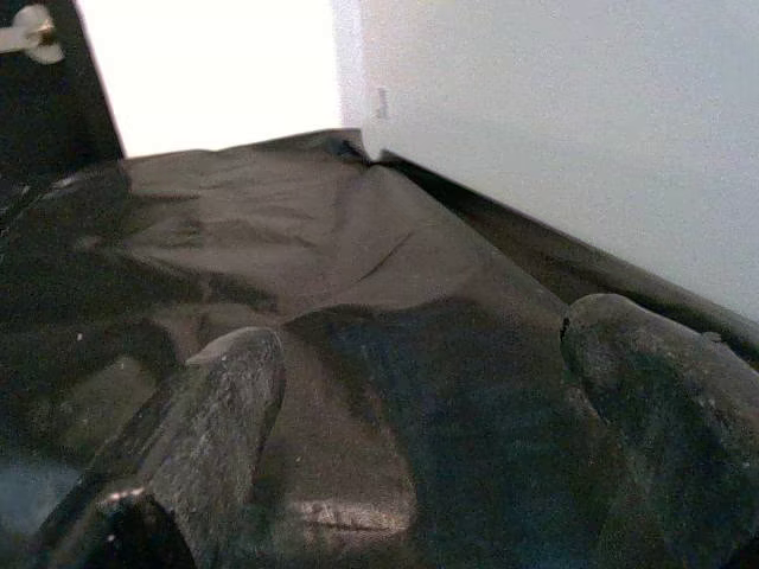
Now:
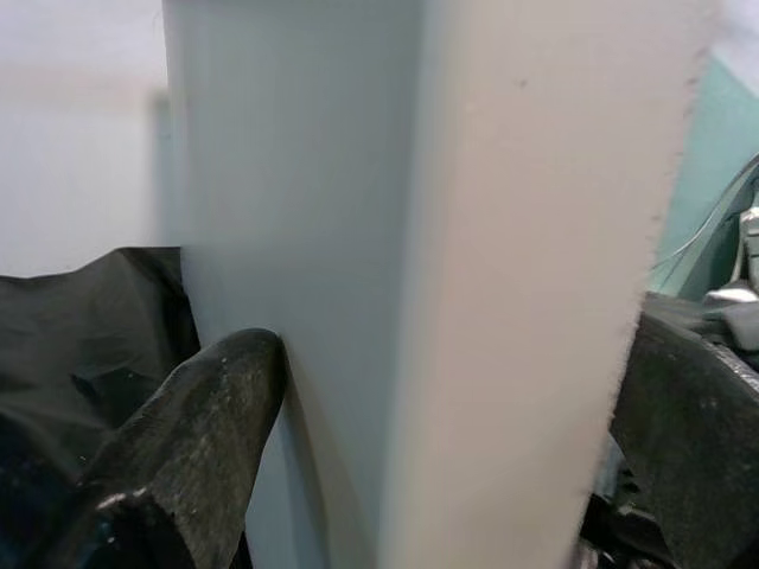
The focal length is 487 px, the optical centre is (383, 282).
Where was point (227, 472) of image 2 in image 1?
on the gripper
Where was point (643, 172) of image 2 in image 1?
out of view
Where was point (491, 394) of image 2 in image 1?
out of view
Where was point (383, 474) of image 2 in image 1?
out of view
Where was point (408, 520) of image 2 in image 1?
out of view
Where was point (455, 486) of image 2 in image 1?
out of view
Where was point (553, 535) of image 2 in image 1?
out of view
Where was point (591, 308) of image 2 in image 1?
out of view
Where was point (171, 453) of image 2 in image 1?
on the gripper
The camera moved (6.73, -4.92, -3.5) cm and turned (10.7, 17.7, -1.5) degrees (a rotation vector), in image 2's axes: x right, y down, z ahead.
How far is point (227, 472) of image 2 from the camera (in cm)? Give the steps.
Match in image 1: it moves with the camera, so can't triangulate
Depth ≈ 7.2 cm
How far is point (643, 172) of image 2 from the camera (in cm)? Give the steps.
Match in image 1: out of view, so can't triangulate
Depth ≈ 6.1 cm
